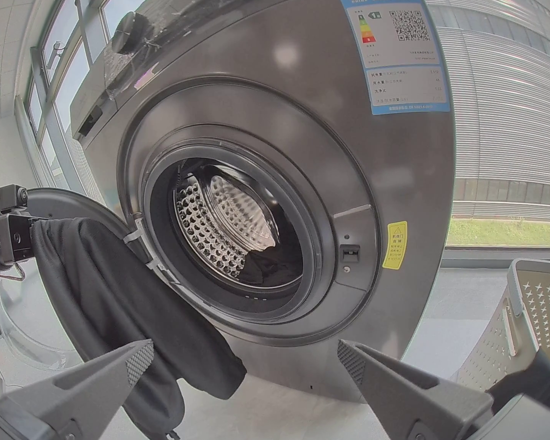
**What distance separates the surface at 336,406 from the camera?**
Roughly 0.371 meters.

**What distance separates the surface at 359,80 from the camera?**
Roughly 0.138 meters.

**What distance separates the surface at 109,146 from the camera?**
Roughly 0.264 meters.

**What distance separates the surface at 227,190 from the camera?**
Roughly 0.575 meters.

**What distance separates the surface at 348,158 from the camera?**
Roughly 0.172 meters.

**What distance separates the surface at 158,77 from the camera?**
Roughly 0.182 meters.

